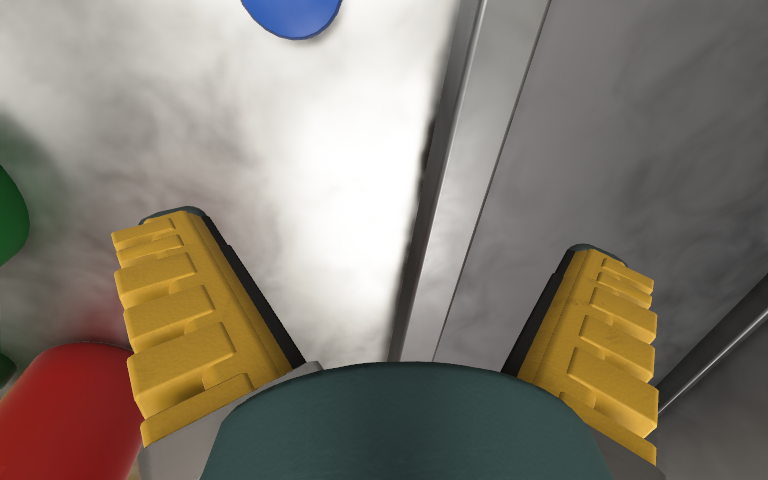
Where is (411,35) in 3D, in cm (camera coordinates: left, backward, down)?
(-1.8, -22.1, -13.2)

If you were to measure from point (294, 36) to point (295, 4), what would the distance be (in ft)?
0.052

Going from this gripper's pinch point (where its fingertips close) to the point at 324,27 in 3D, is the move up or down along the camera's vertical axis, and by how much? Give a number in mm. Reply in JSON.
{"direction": "up", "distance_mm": 130}

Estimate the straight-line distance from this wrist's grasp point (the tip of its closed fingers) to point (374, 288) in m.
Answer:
0.232

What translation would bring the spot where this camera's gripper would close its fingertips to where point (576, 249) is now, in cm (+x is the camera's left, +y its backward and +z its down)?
(-6.0, 0.8, -0.5)

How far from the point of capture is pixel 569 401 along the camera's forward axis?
0.204 ft

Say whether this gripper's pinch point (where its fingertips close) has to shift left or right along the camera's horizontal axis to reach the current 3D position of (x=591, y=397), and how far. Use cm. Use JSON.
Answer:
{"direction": "right", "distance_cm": 3.7}

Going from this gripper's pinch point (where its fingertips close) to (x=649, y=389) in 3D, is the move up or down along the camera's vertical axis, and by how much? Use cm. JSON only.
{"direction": "down", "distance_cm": 2.1}

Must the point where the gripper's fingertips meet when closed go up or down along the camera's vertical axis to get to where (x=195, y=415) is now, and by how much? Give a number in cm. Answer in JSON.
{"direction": "down", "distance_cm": 1.9}

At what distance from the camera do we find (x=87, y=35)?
202 millimetres

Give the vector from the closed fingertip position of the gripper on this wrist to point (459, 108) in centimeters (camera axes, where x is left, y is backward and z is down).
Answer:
(-4.4, -8.9, -8.7)

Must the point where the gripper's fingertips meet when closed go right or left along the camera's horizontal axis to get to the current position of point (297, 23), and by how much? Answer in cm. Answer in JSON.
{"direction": "left", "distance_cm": 5.0}

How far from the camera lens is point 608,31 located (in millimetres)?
214

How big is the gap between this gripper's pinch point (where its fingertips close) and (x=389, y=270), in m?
0.218

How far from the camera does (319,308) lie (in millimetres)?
354

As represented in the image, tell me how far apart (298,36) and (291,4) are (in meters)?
0.016

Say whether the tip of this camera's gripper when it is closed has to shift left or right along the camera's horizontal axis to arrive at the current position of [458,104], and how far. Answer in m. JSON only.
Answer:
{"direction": "right", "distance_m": 0.043}

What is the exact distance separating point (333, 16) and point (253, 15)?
0.044 metres

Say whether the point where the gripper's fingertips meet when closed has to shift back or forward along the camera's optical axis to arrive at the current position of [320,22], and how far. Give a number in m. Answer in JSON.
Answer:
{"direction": "forward", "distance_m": 0.076}

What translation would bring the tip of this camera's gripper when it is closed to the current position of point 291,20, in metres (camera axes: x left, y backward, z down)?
(0.053, -0.072, -0.130)
